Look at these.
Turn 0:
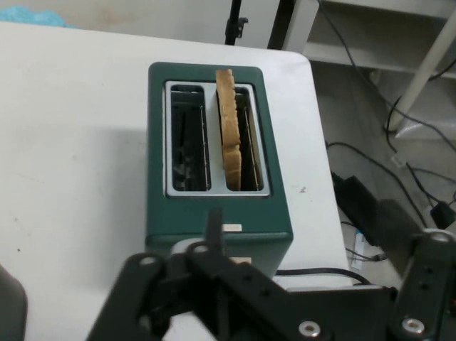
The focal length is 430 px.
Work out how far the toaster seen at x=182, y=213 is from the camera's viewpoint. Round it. 36 cm
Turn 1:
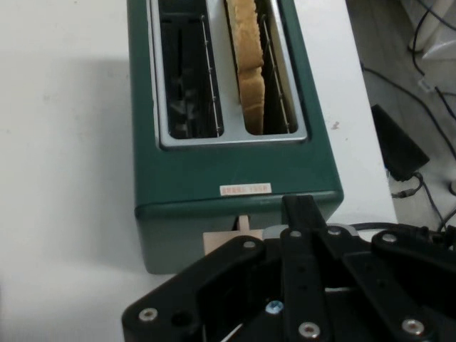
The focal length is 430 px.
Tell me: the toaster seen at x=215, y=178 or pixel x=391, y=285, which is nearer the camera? pixel x=391, y=285
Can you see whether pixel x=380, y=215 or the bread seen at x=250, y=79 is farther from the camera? pixel x=380, y=215
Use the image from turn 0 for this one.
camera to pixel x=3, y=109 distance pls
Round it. 59 cm
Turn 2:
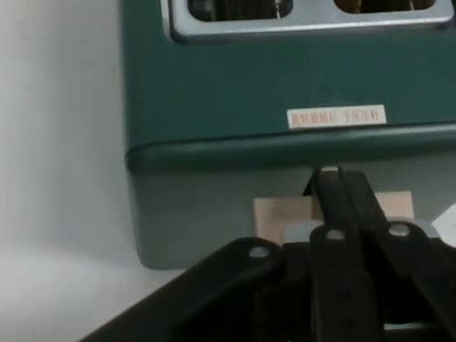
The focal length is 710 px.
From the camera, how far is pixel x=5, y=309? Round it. 34 cm
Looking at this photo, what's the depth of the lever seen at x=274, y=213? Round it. 21 cm
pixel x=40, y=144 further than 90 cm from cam no
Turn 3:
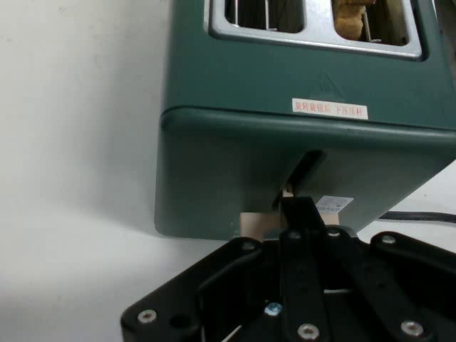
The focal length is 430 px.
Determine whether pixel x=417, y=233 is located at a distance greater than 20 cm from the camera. yes
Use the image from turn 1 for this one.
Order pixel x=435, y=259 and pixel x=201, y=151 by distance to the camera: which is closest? pixel x=435, y=259
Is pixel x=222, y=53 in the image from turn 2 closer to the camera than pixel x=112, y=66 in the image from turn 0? yes
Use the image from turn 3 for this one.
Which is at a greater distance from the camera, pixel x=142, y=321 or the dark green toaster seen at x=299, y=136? the dark green toaster seen at x=299, y=136
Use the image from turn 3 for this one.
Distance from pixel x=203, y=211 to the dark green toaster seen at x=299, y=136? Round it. 9 cm
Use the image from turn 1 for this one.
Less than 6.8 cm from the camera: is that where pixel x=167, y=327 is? no
